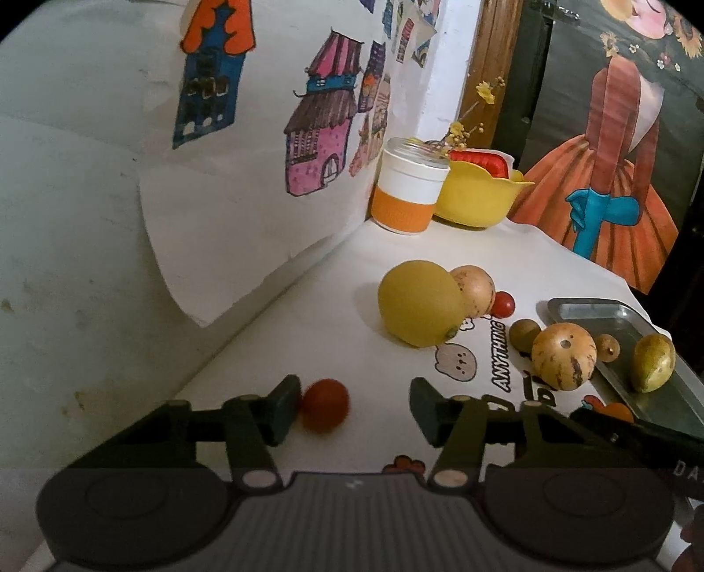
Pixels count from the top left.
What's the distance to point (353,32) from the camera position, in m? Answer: I'd estimate 0.155 m.
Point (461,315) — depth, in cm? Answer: About 20.3 cm from the camera.
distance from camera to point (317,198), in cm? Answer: The depth is 21.9 cm.
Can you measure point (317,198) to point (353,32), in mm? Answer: Somewhere around 122 mm.
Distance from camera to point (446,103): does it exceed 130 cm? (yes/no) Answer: No
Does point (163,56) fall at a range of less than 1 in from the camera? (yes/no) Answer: No
